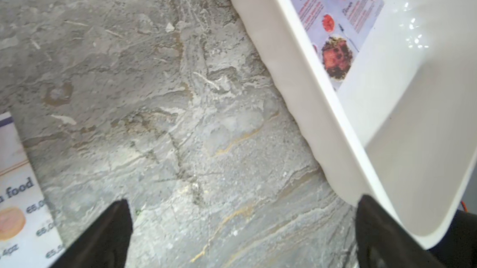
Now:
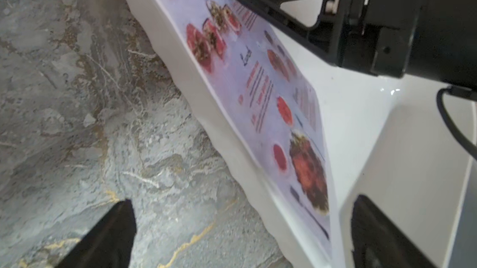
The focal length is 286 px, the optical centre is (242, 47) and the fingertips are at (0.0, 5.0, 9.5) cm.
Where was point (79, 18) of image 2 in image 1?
out of view
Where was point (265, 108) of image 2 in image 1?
[310, 24]
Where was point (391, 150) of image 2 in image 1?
[417, 102]
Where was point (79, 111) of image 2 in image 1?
[163, 19]
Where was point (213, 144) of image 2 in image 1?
[262, 61]
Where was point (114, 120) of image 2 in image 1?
[187, 31]
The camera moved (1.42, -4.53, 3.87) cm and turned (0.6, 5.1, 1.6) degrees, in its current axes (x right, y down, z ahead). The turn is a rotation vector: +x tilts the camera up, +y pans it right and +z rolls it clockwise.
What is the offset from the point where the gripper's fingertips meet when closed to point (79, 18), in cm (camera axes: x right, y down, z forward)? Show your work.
Same point in image 1: out of view, so can't triangulate
Estimated depth ~ 15.6 cm
Right of the camera = (x - centre x) * depth / focal length = (79 - 242) * 15.6 / 286 = -8.9 cm
Down from the camera = (y - centre y) * depth / focal length = (18 - 47) * 15.6 / 286 = -1.6 cm
Offset = (right, down, depth) - fingertips = (-8.9, -1.6, 15.6) - (0.0, 5.0, 9.5) = (-8.9, -6.6, 6.1) cm
Between the fingers? no
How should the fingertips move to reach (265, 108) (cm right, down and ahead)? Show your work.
Same point in image 1: (310, 24)
Lens distortion: small
Corrected for the turn = (310, 24) rotated by (-0.6, -5.1, -1.6) degrees = (283, 26)
Parallax in y = 26 - 108 = -82 px
Pixels from centre = 26 - 47 = -21 px
Depth = (focal length * move down - pixels from centre * move ahead) / parallax = (286 * (-4.53) - (-21) * 3.87) / (-82) = (-1295.58 - (-81.27)) / (-82) = -1214.31 / (-82) = 14.8 cm
Right of the camera ~ 1.2 cm
Down from the camera ~ 3.0 cm
Offset = (right, down, depth) - fingertips = (1.2, 3.0, 14.8) - (0.0, 5.0, 9.5) = (1.2, -2.0, 5.3) cm
Between the fingers? no
